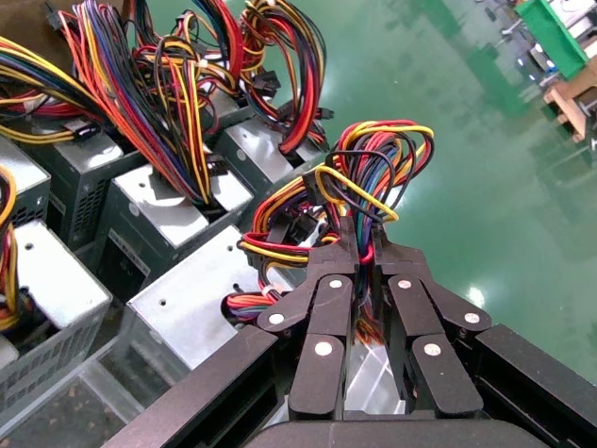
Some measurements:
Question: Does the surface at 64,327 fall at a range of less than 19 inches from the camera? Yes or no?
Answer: yes

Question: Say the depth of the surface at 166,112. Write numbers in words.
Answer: eleven inches

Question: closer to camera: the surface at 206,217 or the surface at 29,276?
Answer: the surface at 29,276

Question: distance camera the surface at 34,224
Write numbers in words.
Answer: ten inches

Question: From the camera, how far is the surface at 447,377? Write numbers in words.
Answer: three inches

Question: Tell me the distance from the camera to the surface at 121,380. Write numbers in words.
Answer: fifteen inches

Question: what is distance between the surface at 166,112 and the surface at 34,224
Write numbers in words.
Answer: four inches

